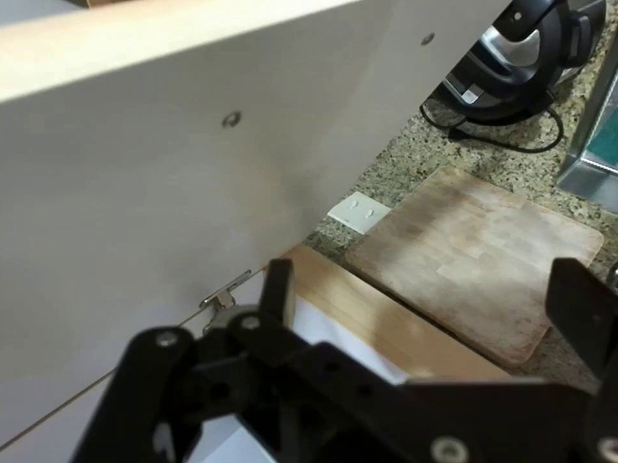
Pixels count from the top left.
<question>Which of pixel column 514, row 105 and pixel column 580, row 163 is at the front, depth-wise?</question>
<answer>Pixel column 514, row 105 is the nearer one.</answer>
<question>Which of pixel column 124, row 400 and pixel column 501, row 230 is at the front, depth-wise?</question>
<answer>Pixel column 124, row 400 is the nearer one.</answer>
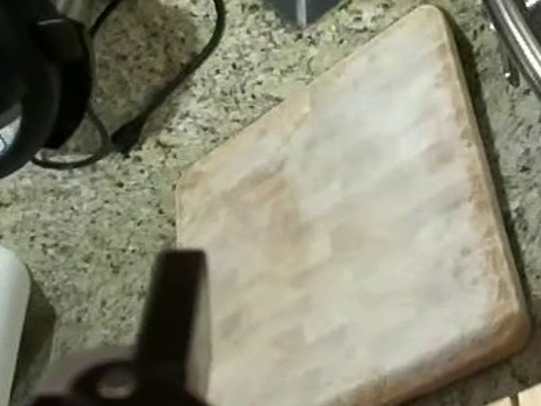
<question>Which of pixel column 137, row 147 and pixel column 313, row 374 is at the front, depth-wise?</question>
<answer>Pixel column 313, row 374 is the nearer one.</answer>
<question>Which of the cutting board at column 358, row 234 and pixel column 48, row 314 is at the front, depth-wise?</question>
<answer>The cutting board at column 358, row 234 is the nearer one.</answer>
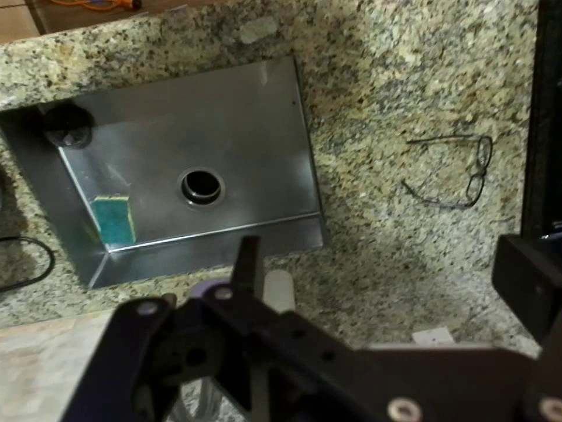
<question>Which of the steel sink at column 228, row 123 and the black stove at column 547, row 117 is at the front, depth-wise?</question>
<answer>The black stove is the nearer one.</answer>
<question>Which of pixel column 11, row 397 and pixel column 502, row 269 is at the front, depth-wise?</question>
<answer>Pixel column 502, row 269 is the nearer one.</answer>
